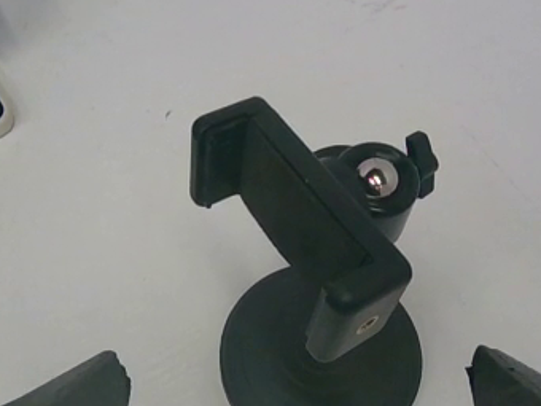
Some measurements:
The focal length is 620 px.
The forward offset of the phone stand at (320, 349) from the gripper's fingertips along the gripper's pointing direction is 0.6 inches.
